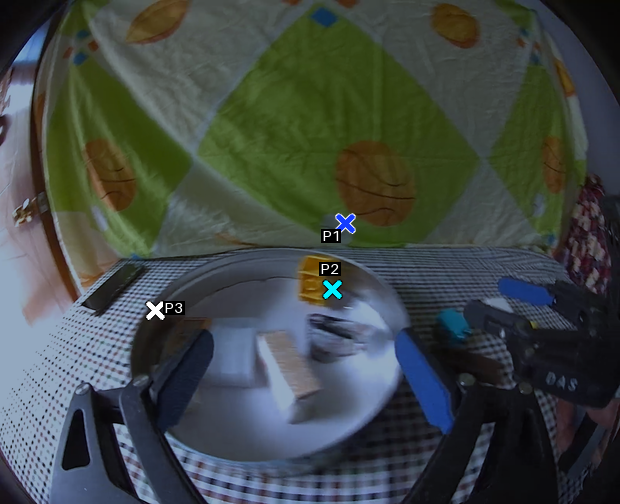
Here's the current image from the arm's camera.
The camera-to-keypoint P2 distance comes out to 315 mm.
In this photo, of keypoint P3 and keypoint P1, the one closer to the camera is keypoint P3.
